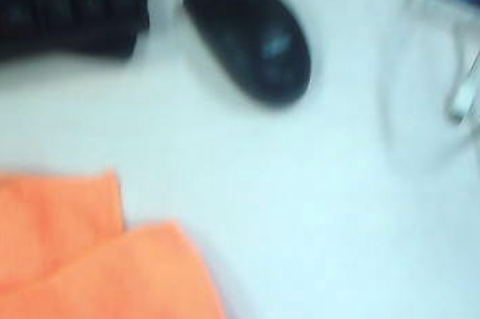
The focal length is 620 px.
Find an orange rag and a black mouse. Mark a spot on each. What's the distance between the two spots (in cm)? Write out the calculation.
Orange rag: at (39, 281), depth ≈ 32.2 cm
Black mouse: at (251, 32), depth ≈ 39.8 cm
Offset across the image ≈ 18.2 cm
Depth offset = 39.8 - 32.2 = 7.6 cm
Total distance = √(offset across the image² + depth offset²) = √(18.2² + 7.6²) = 19.7 cm
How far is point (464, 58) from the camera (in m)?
0.442
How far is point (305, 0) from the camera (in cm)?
45.5
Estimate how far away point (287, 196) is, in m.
0.378
